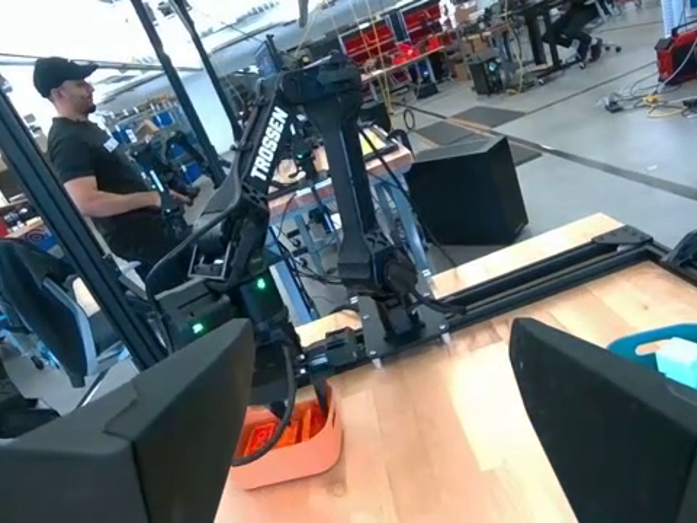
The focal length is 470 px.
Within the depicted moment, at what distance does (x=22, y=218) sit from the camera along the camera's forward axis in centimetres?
345.8

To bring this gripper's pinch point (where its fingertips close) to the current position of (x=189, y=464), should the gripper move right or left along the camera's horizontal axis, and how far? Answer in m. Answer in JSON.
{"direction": "left", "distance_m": 0.034}

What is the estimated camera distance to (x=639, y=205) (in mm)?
2505

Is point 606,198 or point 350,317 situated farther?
point 606,198

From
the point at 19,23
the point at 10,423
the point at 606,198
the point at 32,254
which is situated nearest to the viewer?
the point at 10,423

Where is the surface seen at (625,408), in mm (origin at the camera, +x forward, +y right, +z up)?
(71, 43, -23)

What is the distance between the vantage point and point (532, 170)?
355.6 cm

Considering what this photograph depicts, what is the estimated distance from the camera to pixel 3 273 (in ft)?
5.78

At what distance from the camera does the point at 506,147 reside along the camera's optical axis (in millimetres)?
2545

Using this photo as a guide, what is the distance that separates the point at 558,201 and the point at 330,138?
2689 millimetres

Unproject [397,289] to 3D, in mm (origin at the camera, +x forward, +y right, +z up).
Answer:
(659, 68, -40)

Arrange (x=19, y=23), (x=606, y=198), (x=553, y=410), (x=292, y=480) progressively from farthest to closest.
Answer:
(x=19, y=23) → (x=606, y=198) → (x=292, y=480) → (x=553, y=410)

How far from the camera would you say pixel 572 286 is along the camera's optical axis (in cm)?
67.7

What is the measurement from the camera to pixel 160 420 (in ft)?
0.20

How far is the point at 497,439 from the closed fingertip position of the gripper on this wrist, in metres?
0.45

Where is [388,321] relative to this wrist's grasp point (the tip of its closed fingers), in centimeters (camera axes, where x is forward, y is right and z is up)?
(59.7, 5.0, -7.3)

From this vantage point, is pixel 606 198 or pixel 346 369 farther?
pixel 606 198

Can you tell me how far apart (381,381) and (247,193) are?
1.062 ft

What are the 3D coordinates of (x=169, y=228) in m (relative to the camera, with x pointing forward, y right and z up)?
(2.050, -0.792, 0.145)

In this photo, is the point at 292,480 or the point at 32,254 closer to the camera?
the point at 292,480

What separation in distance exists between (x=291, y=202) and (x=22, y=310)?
1.13 metres

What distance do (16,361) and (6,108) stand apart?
409.6cm

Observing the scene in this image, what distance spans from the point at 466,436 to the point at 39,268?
1.89 m

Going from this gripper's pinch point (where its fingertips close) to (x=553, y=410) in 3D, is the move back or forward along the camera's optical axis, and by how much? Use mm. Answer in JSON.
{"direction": "back", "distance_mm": 19}

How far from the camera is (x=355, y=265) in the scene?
2.143 ft

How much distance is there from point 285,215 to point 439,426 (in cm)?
146.7

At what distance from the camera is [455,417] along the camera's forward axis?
1.782 ft
